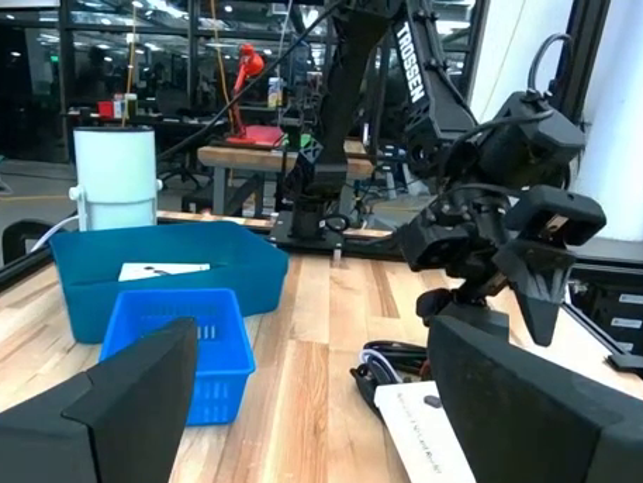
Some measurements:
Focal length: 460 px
the blue basket at (147, 309) left/right of gripper ... left
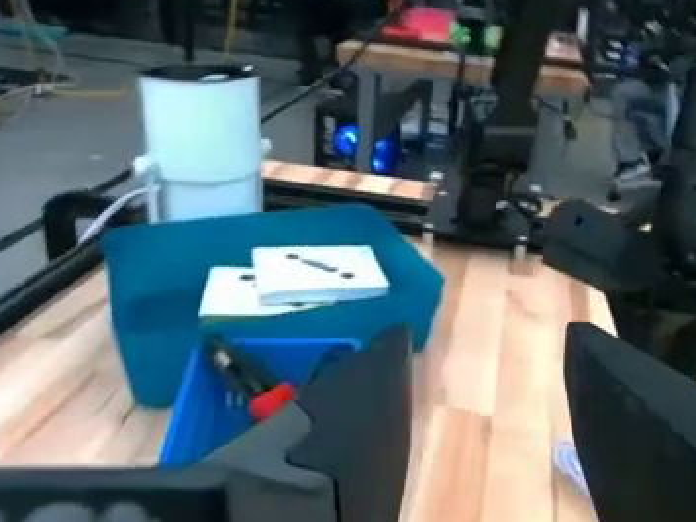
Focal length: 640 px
the small blue basket at (208, 422) left/right of gripper ... left
